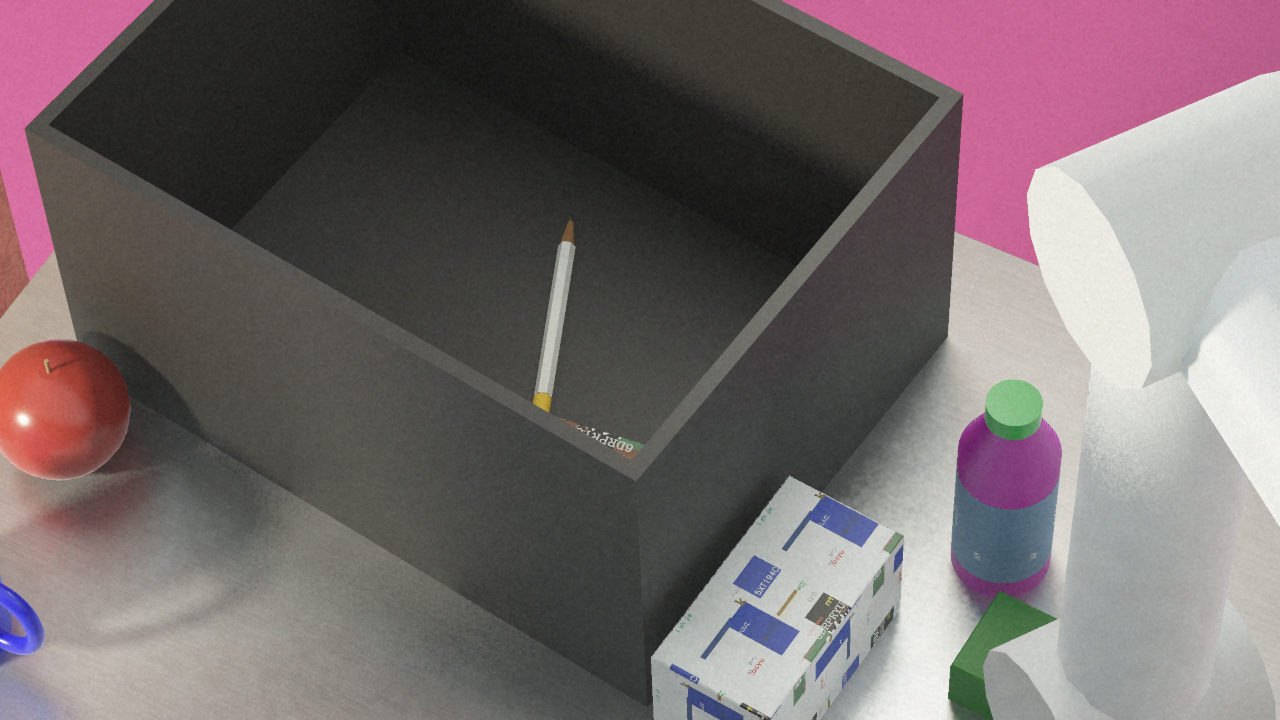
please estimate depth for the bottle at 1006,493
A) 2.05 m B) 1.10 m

A) 2.05 m

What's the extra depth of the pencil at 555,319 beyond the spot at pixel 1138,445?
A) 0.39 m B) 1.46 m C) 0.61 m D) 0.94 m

C) 0.61 m

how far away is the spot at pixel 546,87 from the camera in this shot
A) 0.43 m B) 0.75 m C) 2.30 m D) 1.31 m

C) 2.30 m

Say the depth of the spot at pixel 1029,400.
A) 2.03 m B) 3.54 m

A) 2.03 m

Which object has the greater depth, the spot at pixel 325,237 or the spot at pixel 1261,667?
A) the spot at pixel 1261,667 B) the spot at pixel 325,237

B) the spot at pixel 325,237

